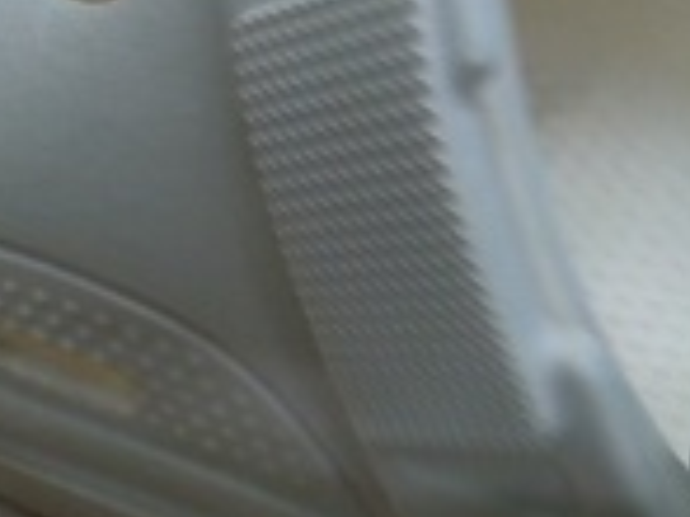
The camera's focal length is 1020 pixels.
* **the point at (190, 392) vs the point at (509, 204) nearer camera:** The point at (509, 204).
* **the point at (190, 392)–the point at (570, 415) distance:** 37 millimetres.
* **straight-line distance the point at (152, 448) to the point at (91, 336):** 16 millimetres.
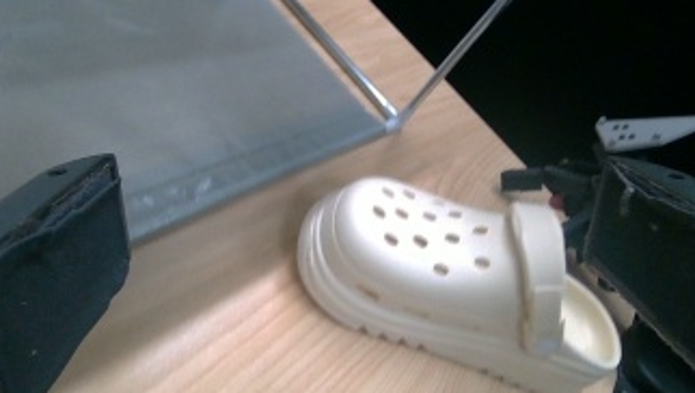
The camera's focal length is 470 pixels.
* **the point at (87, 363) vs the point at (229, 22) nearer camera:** The point at (87, 363).
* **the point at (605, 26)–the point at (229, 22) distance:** 459 millimetres.
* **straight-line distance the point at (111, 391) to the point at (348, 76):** 358 millimetres.
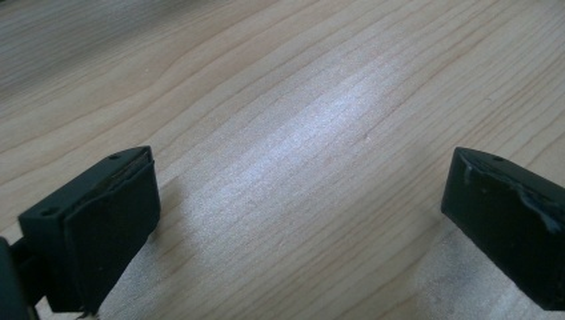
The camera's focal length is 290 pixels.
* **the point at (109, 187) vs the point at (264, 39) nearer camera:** The point at (109, 187).
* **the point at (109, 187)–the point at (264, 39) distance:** 93 millimetres.
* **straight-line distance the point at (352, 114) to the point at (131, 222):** 87 millimetres.
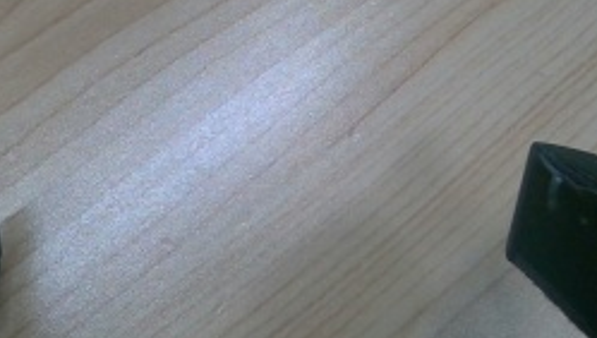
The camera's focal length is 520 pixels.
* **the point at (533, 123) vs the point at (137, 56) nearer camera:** The point at (137, 56).
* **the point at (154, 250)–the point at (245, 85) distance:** 46 millimetres.
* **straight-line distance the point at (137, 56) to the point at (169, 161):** 28 millimetres.
